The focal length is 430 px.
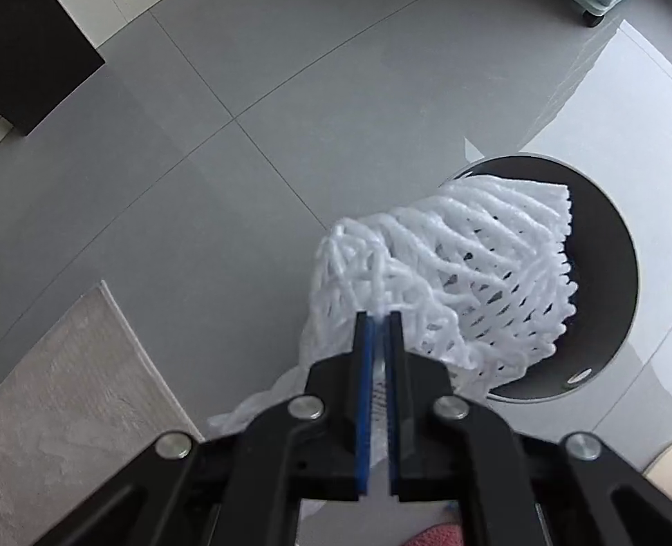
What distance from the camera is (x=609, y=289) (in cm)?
35.8

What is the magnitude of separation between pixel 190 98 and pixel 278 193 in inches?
10.64

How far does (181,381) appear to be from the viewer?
619mm

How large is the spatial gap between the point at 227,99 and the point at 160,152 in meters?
0.154

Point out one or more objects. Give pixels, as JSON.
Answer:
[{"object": "white foam net sleeve", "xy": [445, 283]}]

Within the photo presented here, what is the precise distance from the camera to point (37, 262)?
2.234 ft

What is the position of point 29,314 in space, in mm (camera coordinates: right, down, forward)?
(-594, 99, 664)

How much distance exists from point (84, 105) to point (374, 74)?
24.00 inches

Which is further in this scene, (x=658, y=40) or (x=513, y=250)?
(x=658, y=40)

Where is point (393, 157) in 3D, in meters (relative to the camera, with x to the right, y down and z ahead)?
(0.090, -0.183, 0.653)

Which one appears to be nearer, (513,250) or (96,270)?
(513,250)

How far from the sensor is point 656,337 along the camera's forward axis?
561 millimetres

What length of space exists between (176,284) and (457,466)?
64.0cm

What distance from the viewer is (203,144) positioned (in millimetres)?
688

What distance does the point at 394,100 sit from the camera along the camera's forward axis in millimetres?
671

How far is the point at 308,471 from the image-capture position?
0.233 feet

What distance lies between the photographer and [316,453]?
0.075 m
